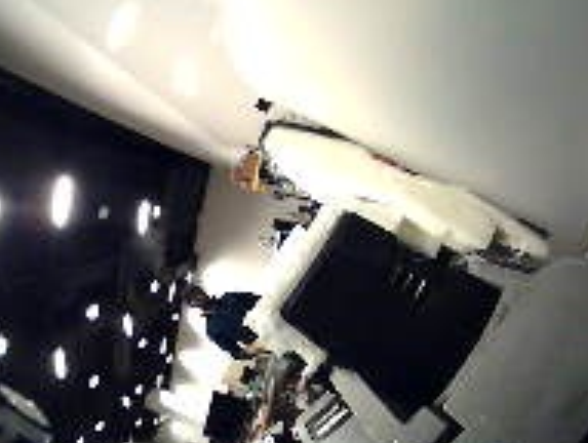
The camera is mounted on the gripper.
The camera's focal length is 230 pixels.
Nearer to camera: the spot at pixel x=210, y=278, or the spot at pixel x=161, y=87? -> spot at pixel x=161, y=87
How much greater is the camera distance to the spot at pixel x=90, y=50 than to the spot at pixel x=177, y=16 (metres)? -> 0.22
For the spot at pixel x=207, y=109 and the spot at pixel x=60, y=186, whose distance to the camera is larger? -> spot at pixel x=60, y=186
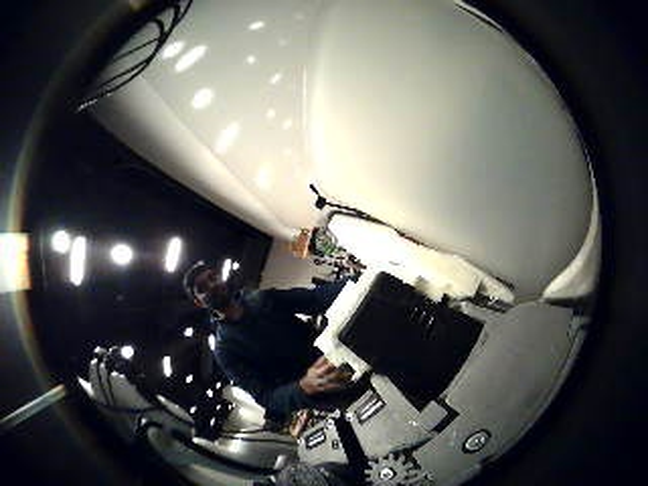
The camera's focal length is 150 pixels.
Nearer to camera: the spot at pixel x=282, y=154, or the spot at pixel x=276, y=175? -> spot at pixel x=282, y=154
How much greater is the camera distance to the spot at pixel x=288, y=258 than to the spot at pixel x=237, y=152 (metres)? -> 5.10
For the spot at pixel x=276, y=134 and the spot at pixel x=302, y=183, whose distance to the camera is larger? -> spot at pixel x=302, y=183
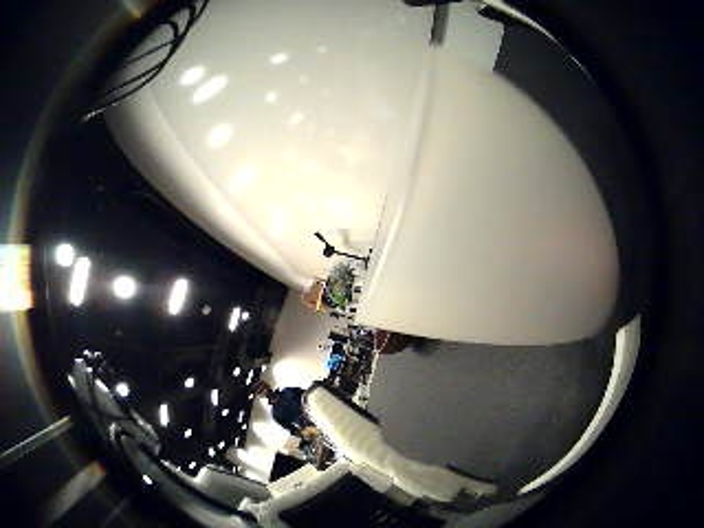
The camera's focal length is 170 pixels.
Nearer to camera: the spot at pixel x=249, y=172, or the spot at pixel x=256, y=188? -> spot at pixel x=249, y=172
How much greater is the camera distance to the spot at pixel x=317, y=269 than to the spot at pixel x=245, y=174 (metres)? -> 1.54
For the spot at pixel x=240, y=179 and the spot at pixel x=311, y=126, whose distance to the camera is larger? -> spot at pixel x=240, y=179
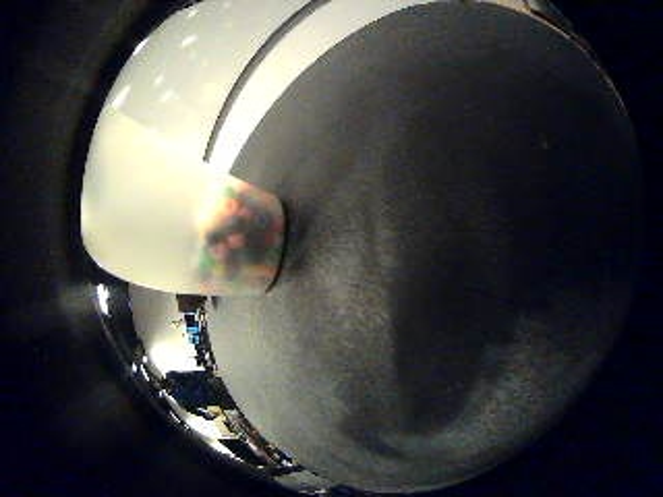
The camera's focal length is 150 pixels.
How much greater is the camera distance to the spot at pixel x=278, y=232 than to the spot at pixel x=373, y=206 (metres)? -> 0.02
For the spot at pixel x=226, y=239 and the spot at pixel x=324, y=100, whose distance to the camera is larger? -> spot at pixel x=324, y=100
